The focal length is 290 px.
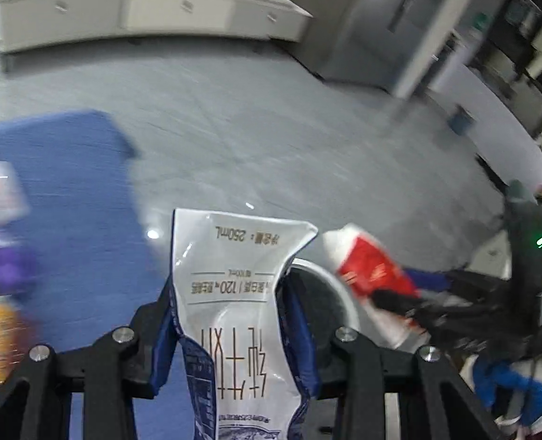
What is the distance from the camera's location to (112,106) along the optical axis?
92.9 centimetres

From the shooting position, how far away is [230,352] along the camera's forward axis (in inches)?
3.38

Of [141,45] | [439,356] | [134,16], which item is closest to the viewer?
[439,356]

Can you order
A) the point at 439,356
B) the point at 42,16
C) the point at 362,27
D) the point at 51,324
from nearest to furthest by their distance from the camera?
the point at 439,356, the point at 51,324, the point at 42,16, the point at 362,27

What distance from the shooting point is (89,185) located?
0.239 meters

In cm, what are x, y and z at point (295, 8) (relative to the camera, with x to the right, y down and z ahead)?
(19.8, -134.0, 149.9)

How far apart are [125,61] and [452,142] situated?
2.826m

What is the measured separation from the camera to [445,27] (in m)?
1.836

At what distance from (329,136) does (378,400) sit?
1.414 m

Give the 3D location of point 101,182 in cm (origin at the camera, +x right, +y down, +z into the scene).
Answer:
(-16.4, -3.5, 24.6)

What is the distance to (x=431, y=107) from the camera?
9.309ft

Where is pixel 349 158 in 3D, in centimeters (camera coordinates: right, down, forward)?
(37.9, -29.0, 133.2)

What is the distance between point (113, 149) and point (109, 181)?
0.044 metres

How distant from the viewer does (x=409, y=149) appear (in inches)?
68.60

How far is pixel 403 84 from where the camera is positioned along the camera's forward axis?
7.453 ft

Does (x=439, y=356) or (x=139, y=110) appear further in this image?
(x=139, y=110)

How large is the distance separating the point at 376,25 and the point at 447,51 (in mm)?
1726

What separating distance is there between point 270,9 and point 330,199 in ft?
4.017

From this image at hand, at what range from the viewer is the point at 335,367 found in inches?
2.92

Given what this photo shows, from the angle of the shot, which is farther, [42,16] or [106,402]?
[42,16]

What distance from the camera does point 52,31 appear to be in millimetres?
807

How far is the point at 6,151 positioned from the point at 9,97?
1.032 m

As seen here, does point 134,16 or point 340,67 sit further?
point 340,67
